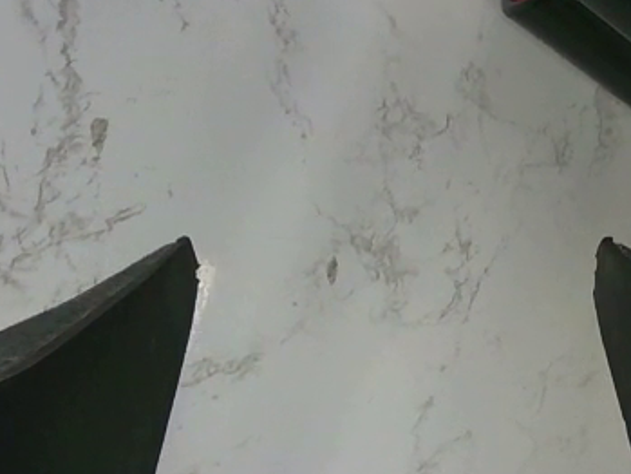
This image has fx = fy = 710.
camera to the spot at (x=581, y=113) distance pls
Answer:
0.38 meters
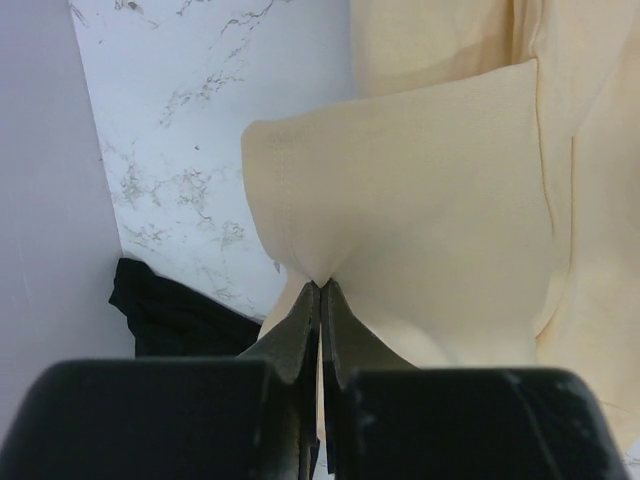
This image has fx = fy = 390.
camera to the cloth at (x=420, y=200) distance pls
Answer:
0.17 meters
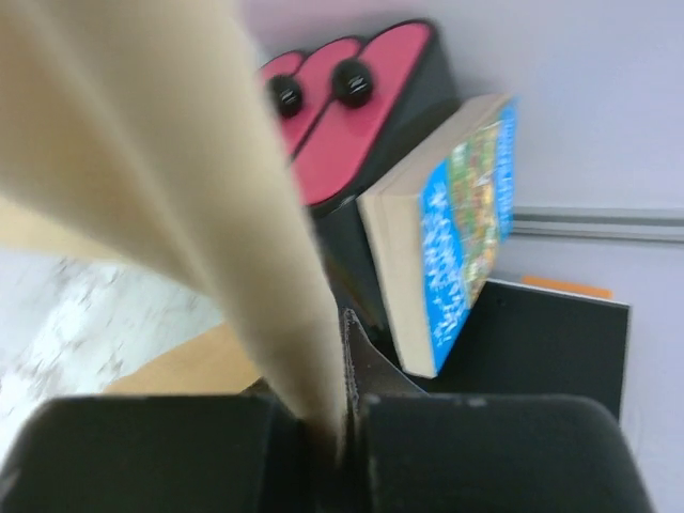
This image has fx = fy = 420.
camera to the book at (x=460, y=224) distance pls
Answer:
0.28 meters
